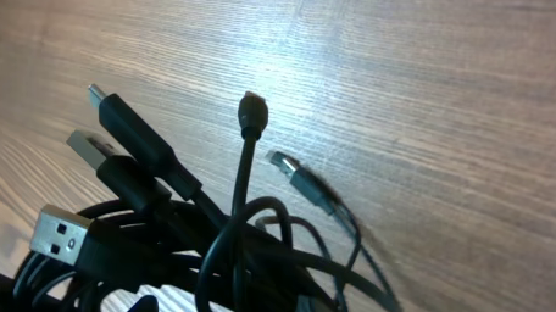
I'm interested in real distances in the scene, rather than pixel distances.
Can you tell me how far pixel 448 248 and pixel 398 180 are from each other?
0.048 meters

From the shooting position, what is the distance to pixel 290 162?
0.293m

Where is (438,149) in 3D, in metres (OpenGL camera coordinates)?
(0.095, 0.004, -0.250)

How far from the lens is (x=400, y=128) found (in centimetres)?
26.2

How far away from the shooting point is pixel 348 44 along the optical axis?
0.287 metres

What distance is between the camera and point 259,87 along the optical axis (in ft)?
1.042

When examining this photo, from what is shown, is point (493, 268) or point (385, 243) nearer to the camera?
point (493, 268)

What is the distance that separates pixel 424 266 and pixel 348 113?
0.357 ft

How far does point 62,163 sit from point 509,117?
42.7cm

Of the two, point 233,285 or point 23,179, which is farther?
point 23,179

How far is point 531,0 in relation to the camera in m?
0.240

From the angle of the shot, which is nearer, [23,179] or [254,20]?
[254,20]

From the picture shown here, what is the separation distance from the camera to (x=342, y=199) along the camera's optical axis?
273 millimetres

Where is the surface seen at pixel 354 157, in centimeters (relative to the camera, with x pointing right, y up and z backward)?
(5.0, -0.2, -27.3)

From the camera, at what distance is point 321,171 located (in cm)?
28.3

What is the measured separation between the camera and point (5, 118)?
20.19 inches

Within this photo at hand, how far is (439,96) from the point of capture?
0.254 m

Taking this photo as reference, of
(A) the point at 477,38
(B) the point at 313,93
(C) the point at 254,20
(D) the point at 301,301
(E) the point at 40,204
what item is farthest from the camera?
(E) the point at 40,204

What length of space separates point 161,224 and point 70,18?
1.516ft

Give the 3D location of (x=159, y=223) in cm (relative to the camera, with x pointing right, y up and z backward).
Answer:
(-3.3, -1.9, -10.5)

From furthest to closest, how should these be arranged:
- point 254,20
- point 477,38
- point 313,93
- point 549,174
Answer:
point 254,20 > point 313,93 > point 477,38 > point 549,174

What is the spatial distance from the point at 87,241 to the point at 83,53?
412mm

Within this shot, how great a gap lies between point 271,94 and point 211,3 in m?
0.113
